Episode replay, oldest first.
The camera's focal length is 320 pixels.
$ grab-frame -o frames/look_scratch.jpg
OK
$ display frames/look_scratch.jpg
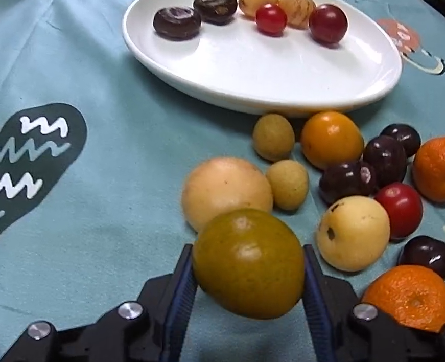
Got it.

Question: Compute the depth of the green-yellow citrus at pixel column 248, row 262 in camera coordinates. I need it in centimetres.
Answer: Approximately 9.4 centimeters.

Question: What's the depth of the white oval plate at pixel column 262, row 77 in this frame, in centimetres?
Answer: Approximately 23.9 centimeters.

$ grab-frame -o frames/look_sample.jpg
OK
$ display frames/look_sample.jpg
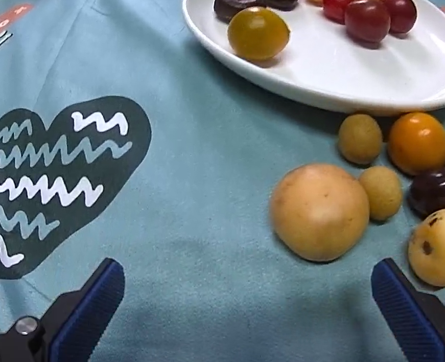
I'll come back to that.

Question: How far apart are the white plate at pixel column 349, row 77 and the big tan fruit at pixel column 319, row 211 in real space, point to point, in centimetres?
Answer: Approximately 12.8 centimeters.

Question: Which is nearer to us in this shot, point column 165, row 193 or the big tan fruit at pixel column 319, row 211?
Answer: The big tan fruit at pixel column 319, row 211.

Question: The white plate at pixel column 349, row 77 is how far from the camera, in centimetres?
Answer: Approximately 20.4 centimeters.

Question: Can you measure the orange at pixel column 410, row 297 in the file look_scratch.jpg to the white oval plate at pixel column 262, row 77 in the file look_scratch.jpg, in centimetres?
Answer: Approximately 19.1 centimeters.

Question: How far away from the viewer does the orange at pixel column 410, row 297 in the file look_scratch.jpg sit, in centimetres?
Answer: Approximately 11.0 centimeters.

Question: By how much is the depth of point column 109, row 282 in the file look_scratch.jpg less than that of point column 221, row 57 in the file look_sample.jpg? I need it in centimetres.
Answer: 3.4 centimeters.

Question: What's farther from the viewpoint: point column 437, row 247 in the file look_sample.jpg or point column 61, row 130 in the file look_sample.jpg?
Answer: Point column 61, row 130 in the file look_sample.jpg.

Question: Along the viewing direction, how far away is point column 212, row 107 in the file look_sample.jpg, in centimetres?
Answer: Approximately 19.6 centimeters.

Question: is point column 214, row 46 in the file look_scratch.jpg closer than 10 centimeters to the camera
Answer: No.

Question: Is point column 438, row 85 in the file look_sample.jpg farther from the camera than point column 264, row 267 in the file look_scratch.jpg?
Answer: Yes.

